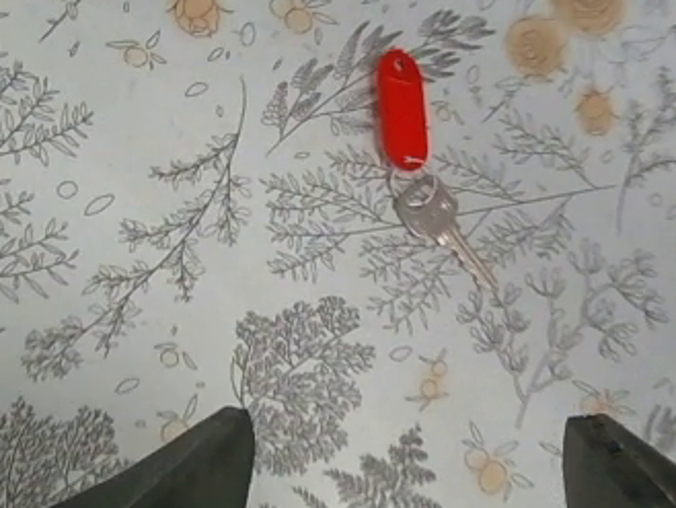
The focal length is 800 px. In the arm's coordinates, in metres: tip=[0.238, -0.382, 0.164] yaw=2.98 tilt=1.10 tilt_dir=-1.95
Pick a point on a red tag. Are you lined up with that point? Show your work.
Red tag: at (403, 114)
Spot straight below the gripper: (245, 452)
Gap right in the picture ≈ 0.053 m
Gap up in the picture ≈ 0.132 m
Picture right, in the arm's axes = (cos(yaw), sin(yaw)) = (cos(2.98), sin(2.98)) = (-0.987, 0.161)
Picture up, in the arm's axes = (-sin(yaw), cos(yaw)) = (-0.161, -0.987)
Move = gap right * picture right + gap up * picture up = 0.053 * (-0.987, 0.161) + 0.132 * (-0.161, -0.987) = (-0.074, -0.122) m
Goal = tip + move = (0.238, -0.382) + (-0.074, -0.122) = (0.164, -0.504) m
Length of the move = sqrt((-0.074)^2 + (-0.122)^2) = 0.143 m
Lined up (within 0.02 m)? 0.143 >= 0.02, so no
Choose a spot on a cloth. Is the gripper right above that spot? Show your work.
Cloth: at (83, 216)
Spot straight below the gripper: (245, 452)
Gap right in the picture ≈ -0.060 m
Gap up in the picture ≈ 0.079 m
Picture right, in the arm's axes = (cos(yaw), sin(yaw)) = (cos(2.98), sin(2.98)) = (-0.987, 0.161)
Picture up, in the arm's axes = (-sin(yaw), cos(yaw)) = (-0.161, -0.987)
Move = gap right * picture right + gap up * picture up = -0.060 * (-0.987, 0.161) + 0.079 * (-0.161, -0.987) = (0.047, -0.088) m
Goal = tip + move = (0.238, -0.382) + (0.047, -0.088) = (0.285, -0.470) m
Length of the move = sqrt(0.047^2 + (-0.088)^2) = 0.100 m
Lined up (within 0.02 m)? 0.100 >= 0.02, so no
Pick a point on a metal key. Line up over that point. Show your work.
Metal key: at (426, 206)
Spot straight below the gripper: (245, 452)
Gap right in the picture ≈ 0.066 m
Gap up in the picture ≈ 0.098 m
Picture right, in the arm's axes = (cos(yaw), sin(yaw)) = (cos(2.98), sin(2.98)) = (-0.987, 0.161)
Picture up, in the arm's axes = (-sin(yaw), cos(yaw)) = (-0.161, -0.987)
Move = gap right * picture right + gap up * picture up = 0.066 * (-0.987, 0.161) + 0.098 * (-0.161, -0.987) = (-0.081, -0.086) m
Goal = tip + move = (0.238, -0.382) + (-0.081, -0.086) = (0.157, -0.468) m
Length of the move = sqrt((-0.081)^2 + (-0.086)^2) = 0.118 m
Lined up before the move (within 0.02 m)? 0.118 >= 0.02, so no
